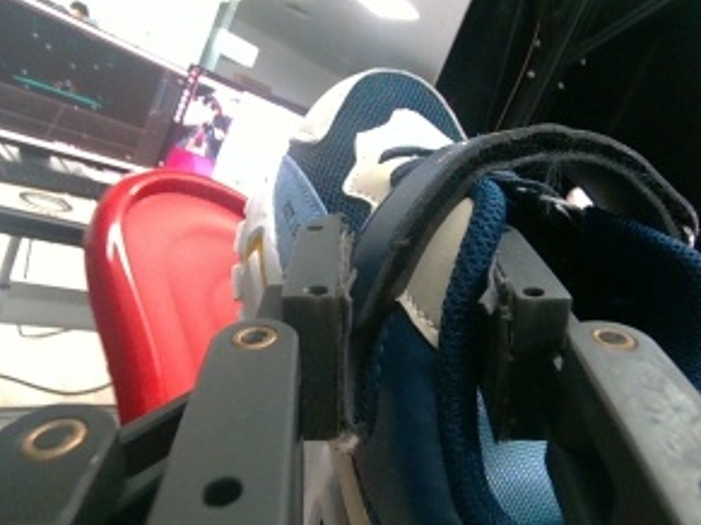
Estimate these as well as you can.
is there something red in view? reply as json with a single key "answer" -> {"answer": "yes"}
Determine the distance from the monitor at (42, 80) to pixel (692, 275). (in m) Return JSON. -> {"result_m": 1.595}
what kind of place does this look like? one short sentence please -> it looks like an indoor room with screens and a bright ceiling light.
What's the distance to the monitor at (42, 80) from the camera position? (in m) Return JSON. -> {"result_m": 1.360}
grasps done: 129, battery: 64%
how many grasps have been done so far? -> 129 grasps
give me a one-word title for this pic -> grasp
